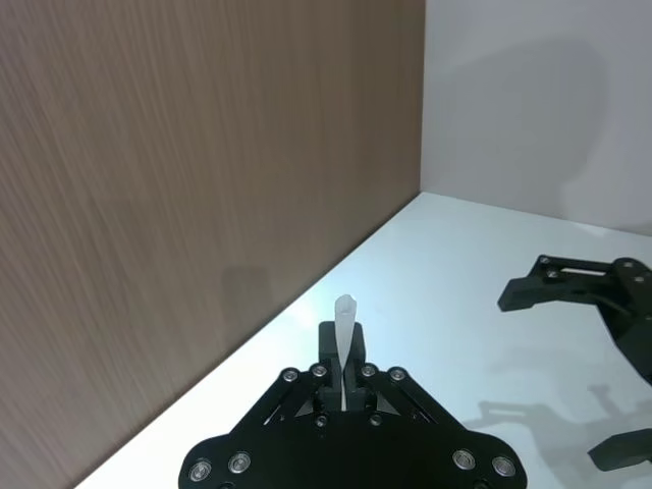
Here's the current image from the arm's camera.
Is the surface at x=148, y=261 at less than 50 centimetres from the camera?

Yes.

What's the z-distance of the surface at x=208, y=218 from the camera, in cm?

38.6 centimetres.

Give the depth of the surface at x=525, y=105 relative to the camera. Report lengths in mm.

592 millimetres.

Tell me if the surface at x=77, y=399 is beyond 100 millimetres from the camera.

Yes.

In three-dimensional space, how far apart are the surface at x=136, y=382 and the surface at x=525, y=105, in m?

0.621 metres.

